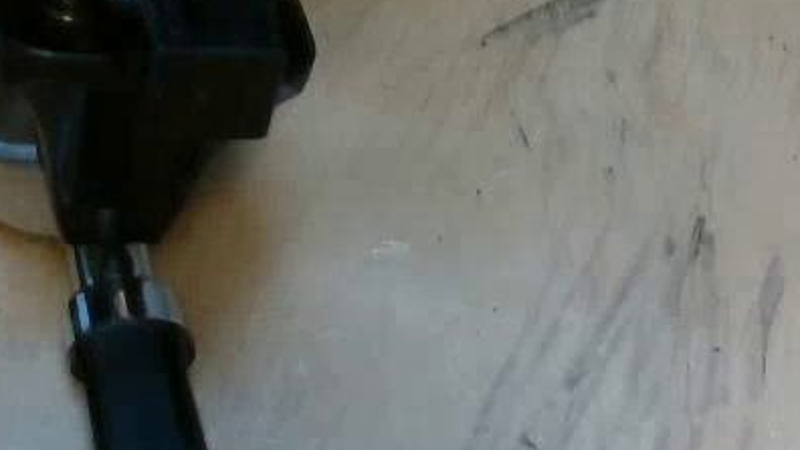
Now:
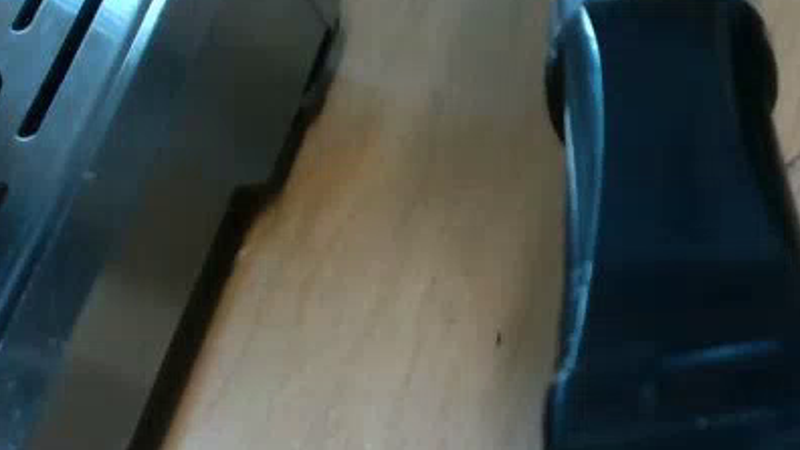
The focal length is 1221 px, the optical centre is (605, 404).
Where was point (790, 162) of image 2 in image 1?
[503, 26]
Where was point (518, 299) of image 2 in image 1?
hidden
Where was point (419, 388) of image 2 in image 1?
hidden
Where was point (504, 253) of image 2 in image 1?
hidden
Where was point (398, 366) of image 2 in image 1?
hidden
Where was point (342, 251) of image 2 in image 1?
hidden
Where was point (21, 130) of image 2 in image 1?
out of view
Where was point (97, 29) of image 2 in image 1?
out of view
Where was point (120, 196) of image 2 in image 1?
out of view
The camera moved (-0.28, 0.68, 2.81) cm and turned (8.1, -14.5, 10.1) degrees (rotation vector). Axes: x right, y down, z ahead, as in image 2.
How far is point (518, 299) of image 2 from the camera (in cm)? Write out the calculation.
Match in image 1: hidden, so can't triangulate
Depth by eye ≈ 31.2 cm
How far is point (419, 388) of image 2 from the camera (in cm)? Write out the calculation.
Match in image 1: hidden, so can't triangulate
Depth by eye ≈ 30.2 cm
